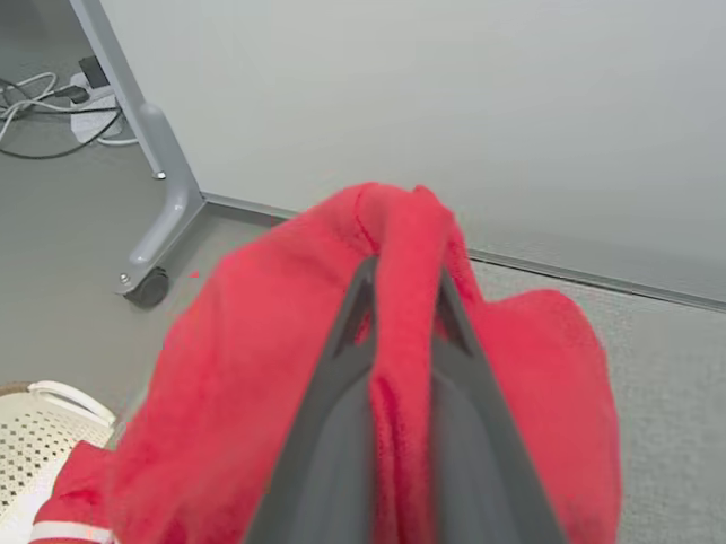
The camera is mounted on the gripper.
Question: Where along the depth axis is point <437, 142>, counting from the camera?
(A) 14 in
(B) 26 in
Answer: (B) 26 in

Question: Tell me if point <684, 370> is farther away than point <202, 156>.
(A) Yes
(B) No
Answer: (B) No

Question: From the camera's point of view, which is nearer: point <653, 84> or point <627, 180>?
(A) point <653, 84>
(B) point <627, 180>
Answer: (A) point <653, 84>

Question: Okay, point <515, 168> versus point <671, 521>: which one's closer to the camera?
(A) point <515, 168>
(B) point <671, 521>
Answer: (B) point <671, 521>

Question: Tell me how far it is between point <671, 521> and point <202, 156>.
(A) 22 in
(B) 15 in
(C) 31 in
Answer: (C) 31 in

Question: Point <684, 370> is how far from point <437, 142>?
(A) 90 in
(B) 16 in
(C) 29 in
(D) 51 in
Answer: (B) 16 in

